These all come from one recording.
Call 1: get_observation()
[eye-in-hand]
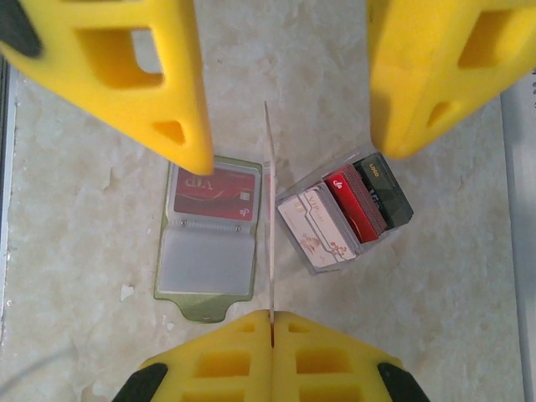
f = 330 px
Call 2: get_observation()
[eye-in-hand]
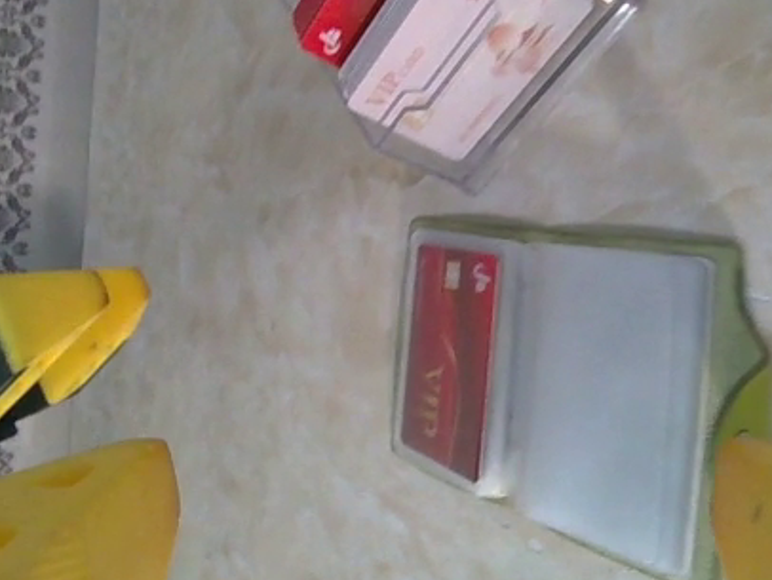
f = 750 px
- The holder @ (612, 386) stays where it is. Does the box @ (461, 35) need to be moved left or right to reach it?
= right
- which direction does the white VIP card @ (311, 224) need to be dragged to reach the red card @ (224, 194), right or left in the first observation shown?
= left
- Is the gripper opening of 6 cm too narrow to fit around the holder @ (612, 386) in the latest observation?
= Yes.
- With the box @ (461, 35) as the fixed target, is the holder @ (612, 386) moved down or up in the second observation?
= up
